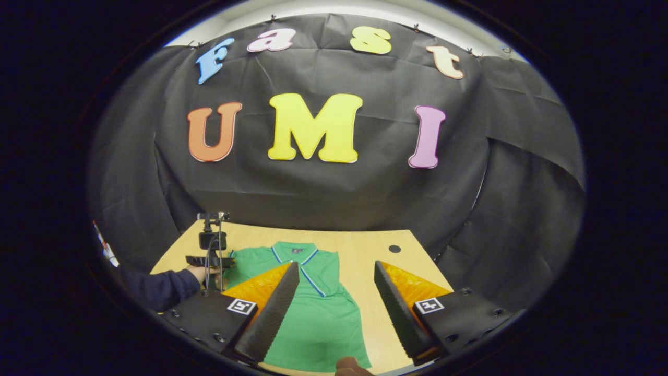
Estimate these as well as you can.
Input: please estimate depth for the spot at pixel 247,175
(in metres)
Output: 0.630 metres
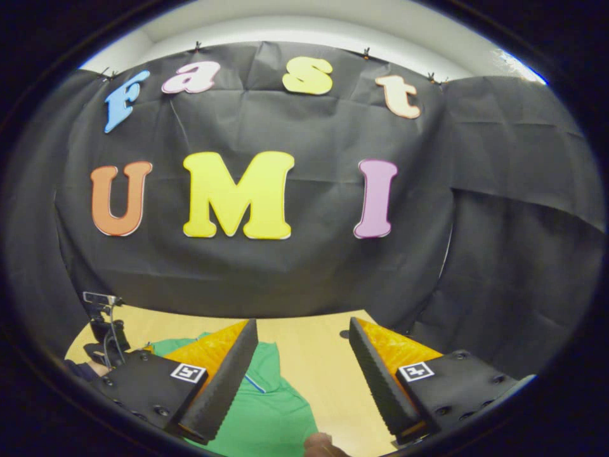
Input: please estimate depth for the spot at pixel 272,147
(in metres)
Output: 0.603 metres
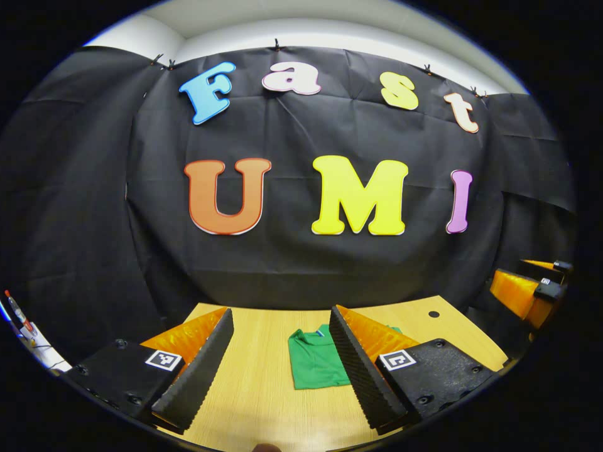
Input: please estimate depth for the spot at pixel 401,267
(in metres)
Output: 0.711 metres
